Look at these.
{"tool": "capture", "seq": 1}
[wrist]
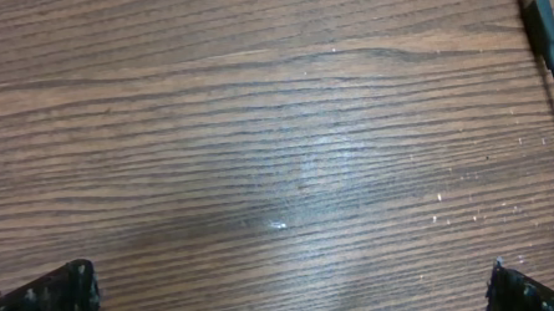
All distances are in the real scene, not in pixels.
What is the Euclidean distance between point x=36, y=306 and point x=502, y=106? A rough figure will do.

Roughly 21 cm in a straight line.

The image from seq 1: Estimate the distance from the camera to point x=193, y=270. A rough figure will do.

About 18 cm from the camera.

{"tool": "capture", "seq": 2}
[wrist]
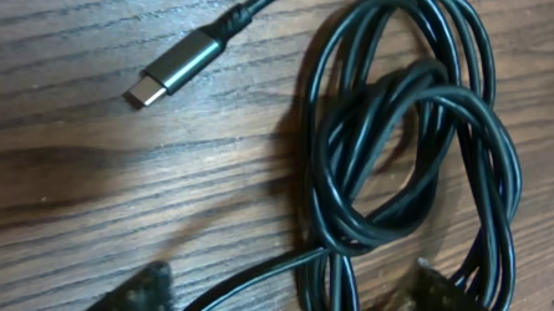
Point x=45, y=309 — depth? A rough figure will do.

About 12 cm from the camera.

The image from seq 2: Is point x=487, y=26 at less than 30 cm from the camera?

Yes.

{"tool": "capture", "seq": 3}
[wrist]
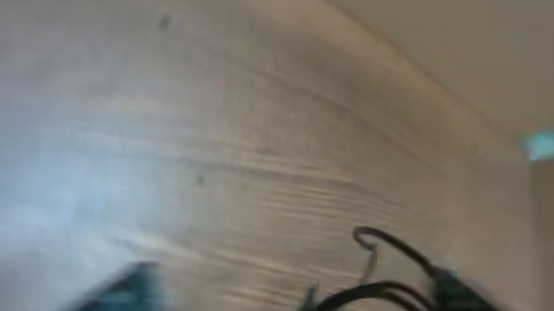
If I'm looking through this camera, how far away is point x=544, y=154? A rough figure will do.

Roughly 94 cm from the viewpoint.

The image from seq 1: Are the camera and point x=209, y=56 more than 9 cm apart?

Yes.

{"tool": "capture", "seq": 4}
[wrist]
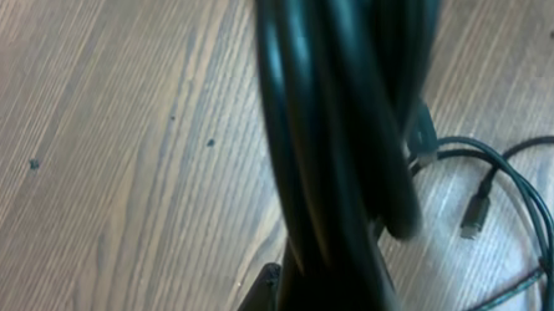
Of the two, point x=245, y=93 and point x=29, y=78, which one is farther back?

Probably point x=29, y=78.

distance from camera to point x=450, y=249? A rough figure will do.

Approximately 27 cm.

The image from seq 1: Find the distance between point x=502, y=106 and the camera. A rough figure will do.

Looks like 20 cm.

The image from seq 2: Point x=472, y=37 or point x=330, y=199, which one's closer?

Pretty sure it's point x=330, y=199.

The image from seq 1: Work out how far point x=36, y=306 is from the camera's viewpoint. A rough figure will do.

The depth is 8 cm.

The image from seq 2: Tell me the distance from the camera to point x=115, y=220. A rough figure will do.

Estimated at 12 cm.

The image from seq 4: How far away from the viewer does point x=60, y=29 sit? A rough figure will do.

Roughly 38 cm.

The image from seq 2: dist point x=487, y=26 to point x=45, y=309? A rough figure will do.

Somewhere around 20 cm.

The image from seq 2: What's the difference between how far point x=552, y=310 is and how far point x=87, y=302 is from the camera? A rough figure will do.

Estimated 10 cm.

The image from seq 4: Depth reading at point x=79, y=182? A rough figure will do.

Depth: 35 cm.

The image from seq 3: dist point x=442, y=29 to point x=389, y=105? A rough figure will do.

Close to 15 cm.

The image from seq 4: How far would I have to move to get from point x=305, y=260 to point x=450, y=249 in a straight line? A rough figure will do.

That's roughly 22 cm.

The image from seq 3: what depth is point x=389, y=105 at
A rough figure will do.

Roughly 63 cm.

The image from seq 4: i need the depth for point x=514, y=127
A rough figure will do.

I'd say 27 cm.

